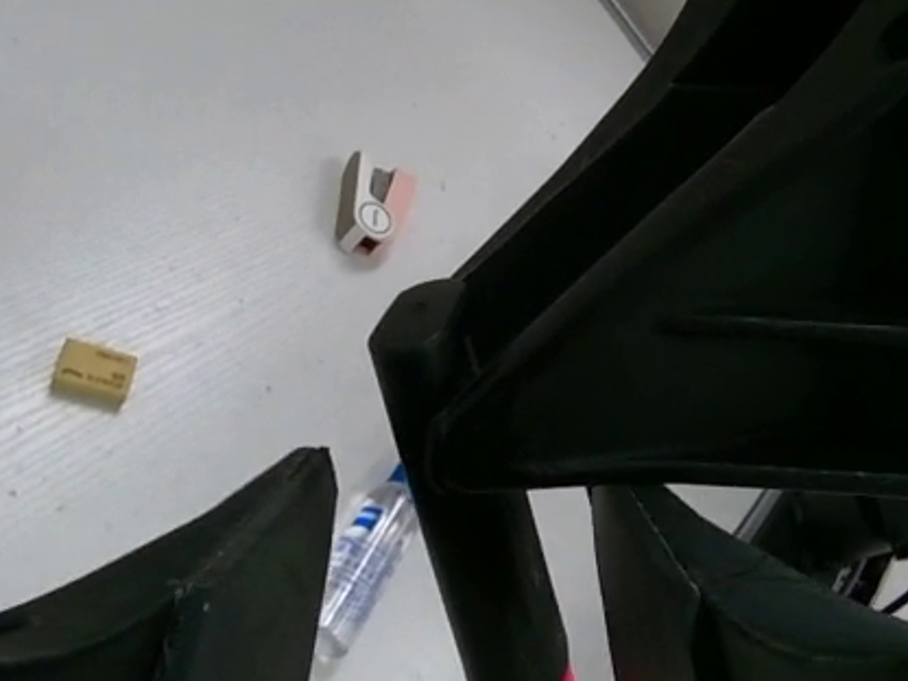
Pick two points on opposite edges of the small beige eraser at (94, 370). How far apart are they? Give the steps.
True size ≈ 2.4 cm
Opposite edges: (87, 397), (101, 347)
Size in pixels = √((101 − 87)² + (397 − 347)²) = 52 px
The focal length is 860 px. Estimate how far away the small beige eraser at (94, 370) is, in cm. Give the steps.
Distance from the camera = focal length × true size / size in pixels = 860 × 2.4 / 52 = 39.7 cm
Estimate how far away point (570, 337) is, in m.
0.112
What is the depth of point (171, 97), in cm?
48.3
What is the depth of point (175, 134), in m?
0.475
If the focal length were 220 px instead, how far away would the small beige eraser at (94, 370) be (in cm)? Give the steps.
Distance from the camera = focal length × true size / size in pixels = 220 × 2.4 / 52 = 10.2 cm
